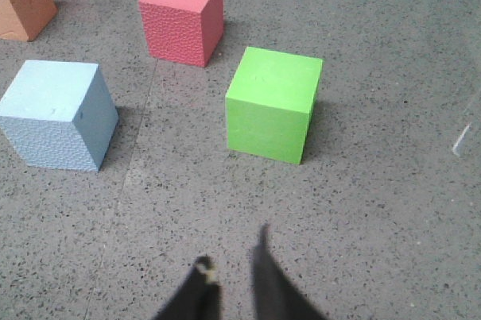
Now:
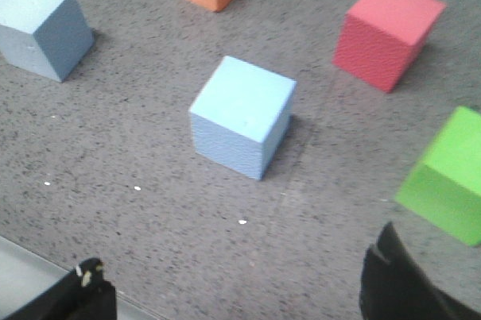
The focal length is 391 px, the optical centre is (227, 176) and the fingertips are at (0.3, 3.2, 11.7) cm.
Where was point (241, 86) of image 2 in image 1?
[44, 80]
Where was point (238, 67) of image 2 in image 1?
[39, 66]
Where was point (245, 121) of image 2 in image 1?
[53, 108]
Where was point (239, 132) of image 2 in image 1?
[48, 118]
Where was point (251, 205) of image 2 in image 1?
[94, 194]
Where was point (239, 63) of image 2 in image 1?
[40, 62]
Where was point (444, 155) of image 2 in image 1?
[240, 86]
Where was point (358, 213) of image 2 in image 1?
[198, 169]
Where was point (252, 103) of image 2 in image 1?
[58, 91]
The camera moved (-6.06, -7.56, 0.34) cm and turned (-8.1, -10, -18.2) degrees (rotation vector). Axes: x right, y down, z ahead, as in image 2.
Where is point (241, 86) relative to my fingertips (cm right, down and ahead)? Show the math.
In image 1: (44, 80)
Lens distortion: small
Corrected for the turn = (44, 80) rotated by (8.1, 10, 18.2) degrees = (160, -16)
Shift in y = -16 - 86 = -102 px
Pixels from centre = -16 - 176 = -192 px
Depth = (focal length · move down - pixels from centre · move ahead) / shift = (391 · (-7.56) - (-192) · 0.34) / (-102) = (-2955.96 - (-65.28)) / (-102) = -2890.68 / (-102) = 28.3 cm
Right of the camera = (x - centre x) · depth / focal length = (241 - 227) · 28.3 / 391 = 1.0 cm
Down from the camera = (y - centre y) · depth / focal length = (86 - 176) · 28.3 / 391 = -6.5 cm
From the fingertips = (right, down, depth) - fingertips = (1.0, -6.5, 28.3) - (0.3, 3.2, 11.7) = (0.7, -9.7, 16.6) cm
Between the fingers? no
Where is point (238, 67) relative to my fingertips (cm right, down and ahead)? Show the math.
In image 1: (39, 66)
Lens distortion: small
Corrected for the turn = (39, 66) rotated by (8.1, 10, 18.2) degrees = (159, -31)
Shift in y = -31 - 67 = -98 px
Pixels from centre = -31 - 176 = -207 px
Depth = (focal length · move down - pixels from centre · move ahead) / shift = (391 · (-7.56) - (-207) · 0.34) / (-98) = (-2955.96 - (-70.38)) / (-98) = -2885.58 / (-98) = 29.4 cm
Right of the camera = (x - centre x) · depth / focal length = (238 - 227) · 29.4 / 391 = 0.8 cm
Down from the camera = (y - centre y) · depth / focal length = (67 - 176) · 29.4 / 391 = -8.2 cm
From the fingertips = (right, down, depth) - fingertips = (0.8, -8.2, 29.4) - (0.3, 3.2, 11.7) = (0.5, -11.4, 17.7) cm
Between the fingers? no
